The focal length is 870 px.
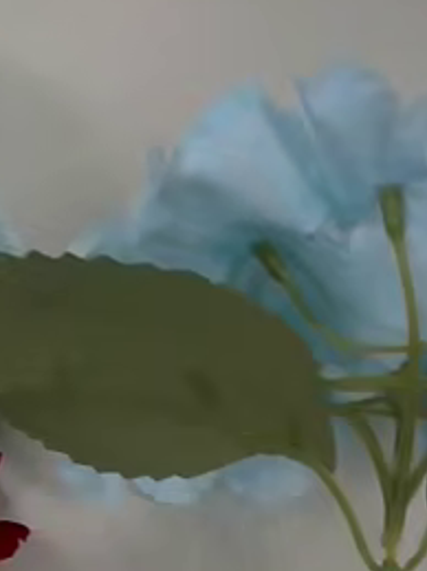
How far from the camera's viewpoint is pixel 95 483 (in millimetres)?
250

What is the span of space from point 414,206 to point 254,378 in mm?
44

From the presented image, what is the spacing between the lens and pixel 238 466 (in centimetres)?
24.3

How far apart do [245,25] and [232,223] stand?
14.8cm

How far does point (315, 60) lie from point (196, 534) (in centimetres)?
14.8

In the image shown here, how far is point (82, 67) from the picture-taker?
0.296 metres

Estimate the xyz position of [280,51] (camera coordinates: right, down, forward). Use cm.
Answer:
(2.0, -7.1, 28.6)

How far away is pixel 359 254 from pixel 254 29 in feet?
0.500

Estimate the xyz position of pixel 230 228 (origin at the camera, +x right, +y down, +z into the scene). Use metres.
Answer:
(0.003, -0.010, 0.162)

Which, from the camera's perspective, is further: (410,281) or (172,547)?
(172,547)

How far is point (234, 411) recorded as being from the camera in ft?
0.584

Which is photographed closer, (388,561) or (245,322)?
(245,322)

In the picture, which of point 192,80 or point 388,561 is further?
point 192,80

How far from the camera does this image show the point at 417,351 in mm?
162

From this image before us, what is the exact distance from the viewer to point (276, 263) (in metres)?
0.166

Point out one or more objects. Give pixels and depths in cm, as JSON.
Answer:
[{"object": "blue flower", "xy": [417, 263], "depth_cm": 15.6}]

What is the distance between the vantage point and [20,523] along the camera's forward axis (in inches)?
9.84

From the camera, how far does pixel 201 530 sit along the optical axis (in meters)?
0.242
